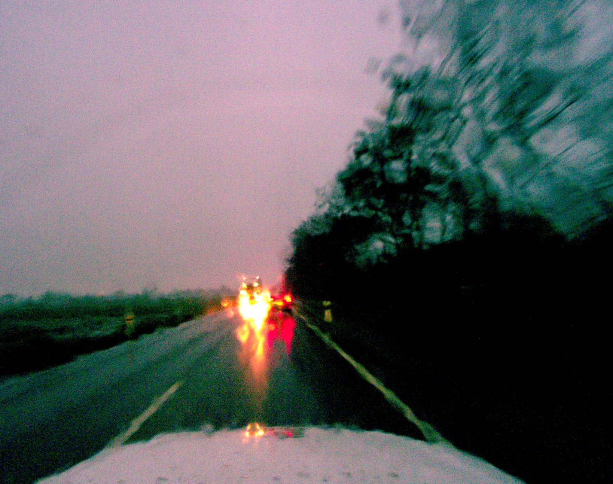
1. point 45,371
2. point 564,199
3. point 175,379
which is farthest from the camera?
point 564,199

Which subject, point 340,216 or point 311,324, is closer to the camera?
point 311,324

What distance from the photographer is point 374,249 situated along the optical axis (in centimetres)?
3594

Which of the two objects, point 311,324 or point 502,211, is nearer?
point 502,211

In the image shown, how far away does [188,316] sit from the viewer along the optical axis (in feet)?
85.9

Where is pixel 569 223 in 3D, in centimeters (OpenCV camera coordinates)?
(775, -45, 1189)

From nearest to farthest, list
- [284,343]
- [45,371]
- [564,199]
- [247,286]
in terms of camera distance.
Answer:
[45,371] < [564,199] < [284,343] < [247,286]

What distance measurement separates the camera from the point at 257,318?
22237 millimetres

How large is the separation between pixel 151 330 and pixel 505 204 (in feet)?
51.5

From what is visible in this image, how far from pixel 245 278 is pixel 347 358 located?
5158cm

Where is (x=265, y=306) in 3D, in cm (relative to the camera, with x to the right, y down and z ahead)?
(-272, 405, 2239)

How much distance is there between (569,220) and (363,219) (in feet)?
40.1

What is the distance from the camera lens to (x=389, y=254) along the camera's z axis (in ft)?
82.1

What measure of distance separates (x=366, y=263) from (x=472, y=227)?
17930 mm

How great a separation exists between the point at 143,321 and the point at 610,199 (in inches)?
798

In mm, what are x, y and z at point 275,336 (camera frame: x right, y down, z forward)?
(-2033, 5851, 21997)

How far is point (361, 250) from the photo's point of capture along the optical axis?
34233 mm

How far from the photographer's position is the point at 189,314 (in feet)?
87.4

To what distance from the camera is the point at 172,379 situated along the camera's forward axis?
19.5ft

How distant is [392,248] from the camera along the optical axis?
2878cm

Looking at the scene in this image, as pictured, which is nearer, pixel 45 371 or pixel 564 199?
pixel 45 371

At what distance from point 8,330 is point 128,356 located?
3229 cm

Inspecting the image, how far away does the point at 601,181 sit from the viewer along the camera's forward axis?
1484 cm
